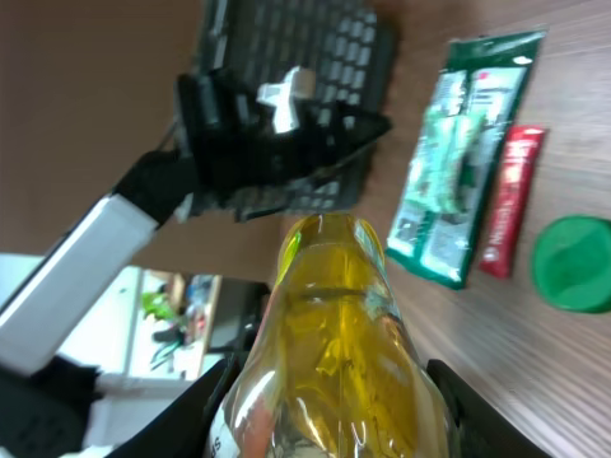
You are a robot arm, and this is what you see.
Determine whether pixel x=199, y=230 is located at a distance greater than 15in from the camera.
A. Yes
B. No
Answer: A. Yes
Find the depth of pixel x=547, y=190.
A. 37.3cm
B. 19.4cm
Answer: A. 37.3cm
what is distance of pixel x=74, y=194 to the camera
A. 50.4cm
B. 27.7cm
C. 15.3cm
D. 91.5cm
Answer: D. 91.5cm
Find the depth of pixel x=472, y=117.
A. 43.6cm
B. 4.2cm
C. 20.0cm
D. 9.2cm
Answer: A. 43.6cm
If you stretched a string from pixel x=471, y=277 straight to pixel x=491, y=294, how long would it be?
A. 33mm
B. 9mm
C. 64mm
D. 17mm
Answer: A. 33mm
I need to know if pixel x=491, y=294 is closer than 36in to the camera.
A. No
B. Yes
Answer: B. Yes
